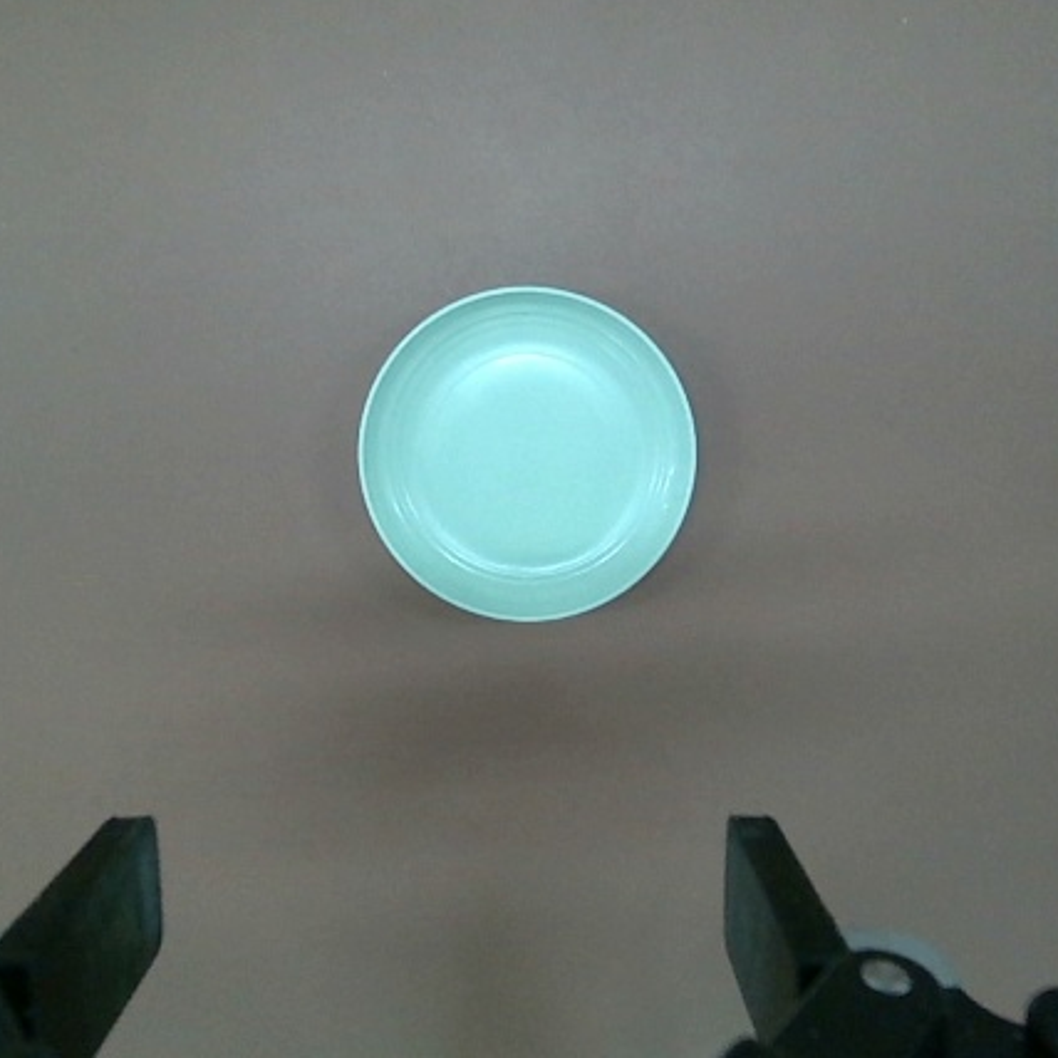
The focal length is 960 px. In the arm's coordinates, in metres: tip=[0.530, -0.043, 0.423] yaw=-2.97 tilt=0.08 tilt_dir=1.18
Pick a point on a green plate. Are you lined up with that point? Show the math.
Green plate: at (529, 432)
Going straight down, the gripper lands at: (520, 464)
Error right in the picture: about 0.005 m
Error up in the picture: about 0.019 m
Picture right, in the arm's axes = (cos(yaw), sin(yaw)) = (cos(-2.97), sin(-2.97)) = (-0.985, -0.171)
Picture up, in the arm's axes = (-sin(yaw), cos(yaw)) = (0.171, -0.985)
Move = error right * picture right + error up * picture up = 0.005 * (-0.985, -0.171) + 0.019 * (0.171, -0.985) = (-0.002, -0.020) m
Target = tip + move = (0.530, -0.043) + (-0.002, -0.020) = (0.528, -0.063) m
Length of the move = sqrt((-0.002)^2 + (-0.020)^2) = 0.02010 m
Lined up (within 0.02 m)? 0.02010 >= 0.02, so no
